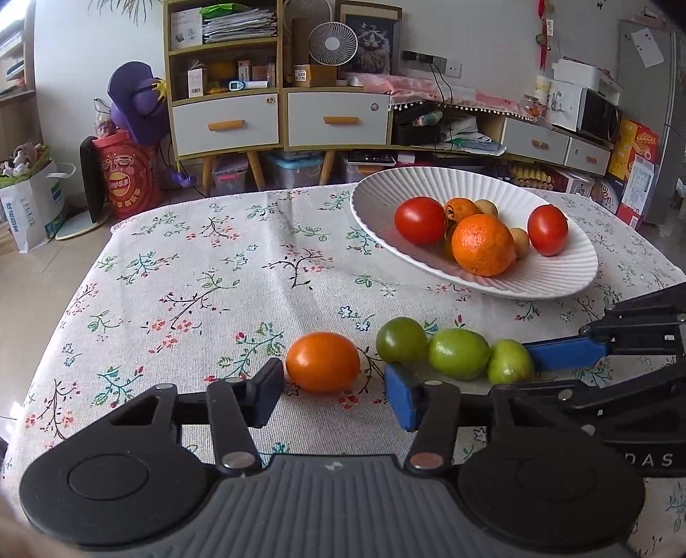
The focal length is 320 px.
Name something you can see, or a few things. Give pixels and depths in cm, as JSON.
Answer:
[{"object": "floral tablecloth", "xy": [206, 274], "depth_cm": 23.0}, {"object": "orange tomato", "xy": [322, 362], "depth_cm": 14.5}]

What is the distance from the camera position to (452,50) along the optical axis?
1085 millimetres

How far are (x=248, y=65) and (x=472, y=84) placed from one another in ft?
3.424

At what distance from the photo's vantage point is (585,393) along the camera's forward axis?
0.303 ft

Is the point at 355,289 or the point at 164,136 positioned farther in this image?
the point at 164,136

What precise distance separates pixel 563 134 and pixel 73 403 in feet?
6.052

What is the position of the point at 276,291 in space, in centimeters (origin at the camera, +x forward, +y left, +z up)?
(21.5, 3.8, 0.2)

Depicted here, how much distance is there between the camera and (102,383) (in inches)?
5.85

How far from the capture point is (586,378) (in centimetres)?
15.3

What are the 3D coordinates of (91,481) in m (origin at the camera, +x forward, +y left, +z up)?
(0.040, 0.046, -0.036)

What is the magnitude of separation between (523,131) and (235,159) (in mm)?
1229

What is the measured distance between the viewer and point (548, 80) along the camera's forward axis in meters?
1.122

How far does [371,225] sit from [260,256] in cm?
9.0

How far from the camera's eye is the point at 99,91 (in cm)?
86.3

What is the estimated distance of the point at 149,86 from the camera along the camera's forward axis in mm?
799

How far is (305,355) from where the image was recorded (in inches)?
5.77

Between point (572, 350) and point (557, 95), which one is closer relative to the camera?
point (572, 350)

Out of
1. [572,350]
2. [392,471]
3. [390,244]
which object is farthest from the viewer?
[390,244]
